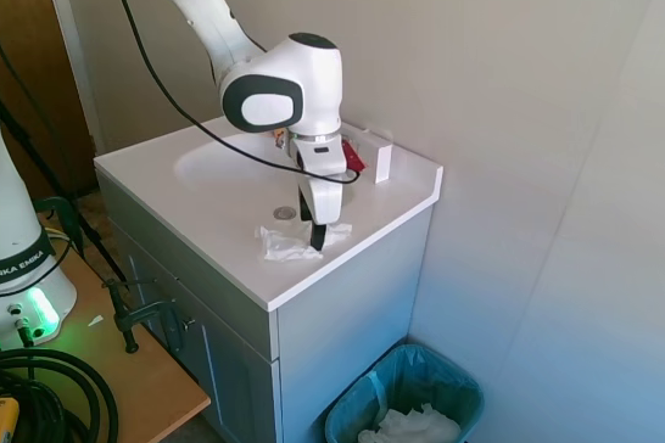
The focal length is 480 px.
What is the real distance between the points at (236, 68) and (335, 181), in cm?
20.8
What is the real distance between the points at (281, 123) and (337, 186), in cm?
12.2
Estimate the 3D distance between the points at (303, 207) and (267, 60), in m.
0.300
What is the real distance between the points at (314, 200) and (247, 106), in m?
0.163
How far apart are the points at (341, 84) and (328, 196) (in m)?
0.162
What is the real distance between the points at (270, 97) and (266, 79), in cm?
2.4
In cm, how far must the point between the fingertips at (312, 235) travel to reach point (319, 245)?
5.1
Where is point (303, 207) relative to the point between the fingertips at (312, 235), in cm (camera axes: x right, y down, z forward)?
-1.6, -5.1, 1.0
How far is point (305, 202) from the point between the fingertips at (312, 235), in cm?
6.1
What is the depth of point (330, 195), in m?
0.702
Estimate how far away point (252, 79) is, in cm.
63.0
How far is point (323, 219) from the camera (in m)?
0.719
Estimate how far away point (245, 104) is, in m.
0.637
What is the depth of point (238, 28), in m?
0.705
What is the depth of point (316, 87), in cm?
66.0
